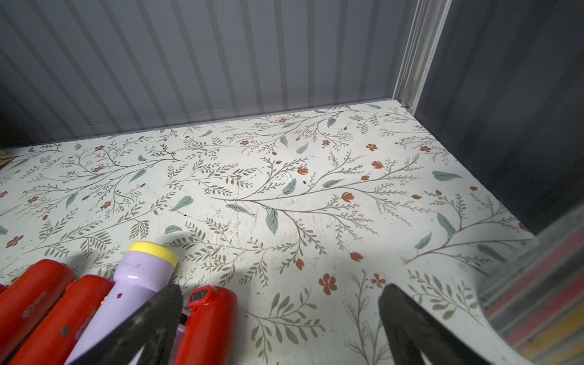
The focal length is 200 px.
### Locate any end red flashlight with one point. Answer "null" if you can't see it.
(208,319)

